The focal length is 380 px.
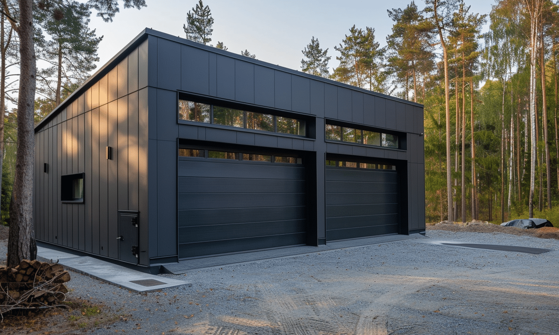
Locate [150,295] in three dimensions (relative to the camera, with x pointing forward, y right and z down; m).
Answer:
(6.01, -2.03, 2.02)

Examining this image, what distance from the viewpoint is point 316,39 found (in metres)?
31.5

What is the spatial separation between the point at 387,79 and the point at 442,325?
29.7m

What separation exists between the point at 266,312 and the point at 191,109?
541 cm

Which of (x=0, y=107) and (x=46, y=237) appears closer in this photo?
(x=46, y=237)

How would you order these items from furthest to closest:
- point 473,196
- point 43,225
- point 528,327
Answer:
1. point 473,196
2. point 43,225
3. point 528,327

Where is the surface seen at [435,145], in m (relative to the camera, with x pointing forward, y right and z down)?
(25.06, 10.24, -1.46)

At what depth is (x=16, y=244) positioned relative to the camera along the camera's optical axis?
6309 mm

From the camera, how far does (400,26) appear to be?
2605 cm

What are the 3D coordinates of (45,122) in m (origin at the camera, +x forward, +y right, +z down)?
(13.55, -8.27, -1.58)

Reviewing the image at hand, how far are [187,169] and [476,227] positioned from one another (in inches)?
562

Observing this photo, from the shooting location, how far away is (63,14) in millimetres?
9344

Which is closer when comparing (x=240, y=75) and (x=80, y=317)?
(x=80, y=317)

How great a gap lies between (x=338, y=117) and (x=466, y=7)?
56.1 ft

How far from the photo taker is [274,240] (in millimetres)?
10750

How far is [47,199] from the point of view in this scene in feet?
42.8

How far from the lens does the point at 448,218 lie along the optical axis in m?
23.6

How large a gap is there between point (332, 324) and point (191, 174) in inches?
214

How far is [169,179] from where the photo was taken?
27.3 ft

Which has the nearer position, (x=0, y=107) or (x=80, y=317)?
(x=80, y=317)

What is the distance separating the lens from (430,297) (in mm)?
5742

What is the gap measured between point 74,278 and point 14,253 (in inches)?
56.2

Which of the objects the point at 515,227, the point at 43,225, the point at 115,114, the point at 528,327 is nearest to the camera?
the point at 528,327
